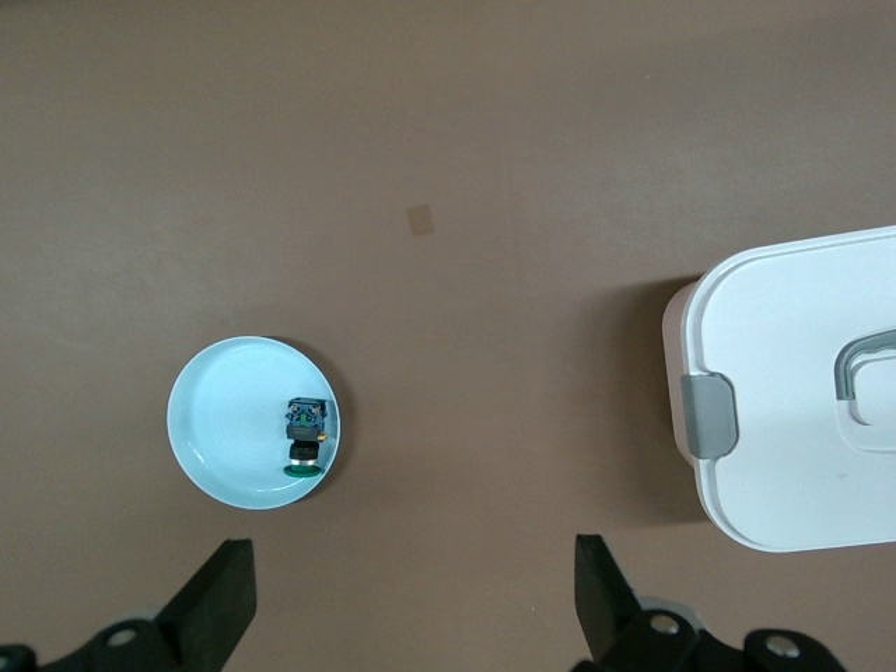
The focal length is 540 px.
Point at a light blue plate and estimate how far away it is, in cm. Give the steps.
Location: (231, 392)
Edge pixels: (254, 336), (254, 508)
Span in pixels = 508 - 336 = 172 px
Actual span ≈ 18.4 cm
Depth = focal length · actual span / span in pixels = 540 · 18.4 / 172 = 57.8 cm
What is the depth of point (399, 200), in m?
0.554
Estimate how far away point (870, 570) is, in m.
0.558
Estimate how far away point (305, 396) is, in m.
0.576
